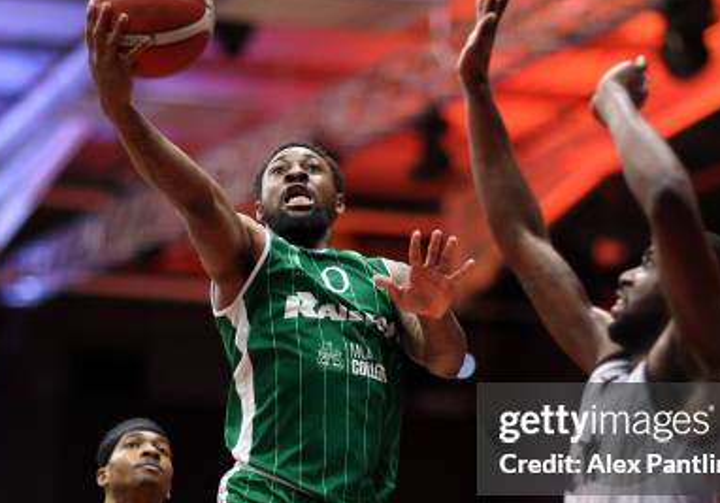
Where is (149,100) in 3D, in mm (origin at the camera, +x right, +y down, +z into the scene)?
(-1538, -1103, 15433)

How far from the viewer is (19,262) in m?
17.6

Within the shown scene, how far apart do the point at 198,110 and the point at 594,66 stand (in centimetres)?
309

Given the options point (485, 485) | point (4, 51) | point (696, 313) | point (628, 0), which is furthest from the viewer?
point (4, 51)

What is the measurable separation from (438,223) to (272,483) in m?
12.6

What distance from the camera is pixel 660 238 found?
145 inches

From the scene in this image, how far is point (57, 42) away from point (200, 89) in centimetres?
113

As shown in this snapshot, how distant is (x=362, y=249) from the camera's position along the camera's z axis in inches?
726

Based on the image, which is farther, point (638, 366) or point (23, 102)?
point (23, 102)

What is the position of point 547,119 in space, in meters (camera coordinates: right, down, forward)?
(1.39, -0.98, 15.63)

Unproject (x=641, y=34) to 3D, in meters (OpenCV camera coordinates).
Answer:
(1.86, -1.43, 13.90)

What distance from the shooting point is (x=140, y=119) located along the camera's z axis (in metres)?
4.84

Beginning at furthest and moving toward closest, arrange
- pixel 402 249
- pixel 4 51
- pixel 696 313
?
pixel 402 249 → pixel 4 51 → pixel 696 313

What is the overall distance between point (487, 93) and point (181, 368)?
603 inches

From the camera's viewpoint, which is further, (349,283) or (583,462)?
(349,283)

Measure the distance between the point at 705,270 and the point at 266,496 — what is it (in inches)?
64.4

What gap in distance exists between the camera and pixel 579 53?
14459 mm

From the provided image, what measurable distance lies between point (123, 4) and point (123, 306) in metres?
14.3

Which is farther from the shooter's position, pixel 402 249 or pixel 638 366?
pixel 402 249

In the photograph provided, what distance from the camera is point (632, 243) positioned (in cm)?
1646

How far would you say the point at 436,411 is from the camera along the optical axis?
18.8 meters

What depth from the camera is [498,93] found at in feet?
49.1

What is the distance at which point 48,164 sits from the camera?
621 inches
